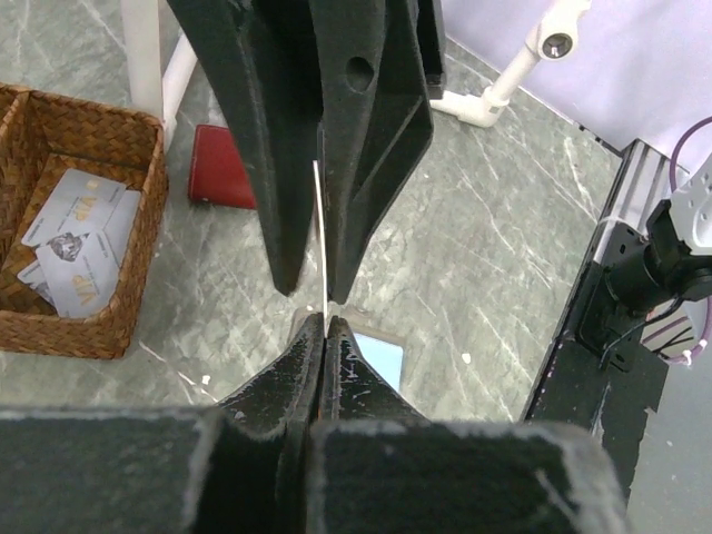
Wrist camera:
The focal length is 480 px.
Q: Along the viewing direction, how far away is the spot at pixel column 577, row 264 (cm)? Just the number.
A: 57.3
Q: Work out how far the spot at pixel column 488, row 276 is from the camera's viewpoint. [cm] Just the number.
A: 52.6
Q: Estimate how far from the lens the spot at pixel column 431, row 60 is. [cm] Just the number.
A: 17.8
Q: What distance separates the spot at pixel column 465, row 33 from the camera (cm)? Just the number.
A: 74.2
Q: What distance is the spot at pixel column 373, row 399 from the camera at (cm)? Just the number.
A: 8.3
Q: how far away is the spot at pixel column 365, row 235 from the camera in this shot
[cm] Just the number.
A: 17.8
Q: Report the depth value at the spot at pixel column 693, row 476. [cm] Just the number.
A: 48.3
